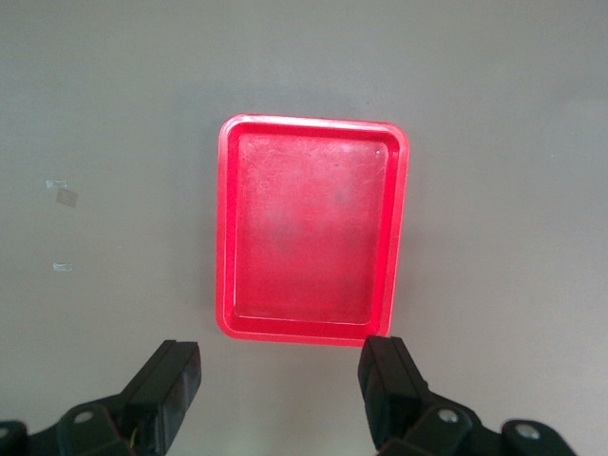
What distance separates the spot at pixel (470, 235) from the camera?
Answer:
55.1 centimetres
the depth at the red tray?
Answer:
50.7 centimetres
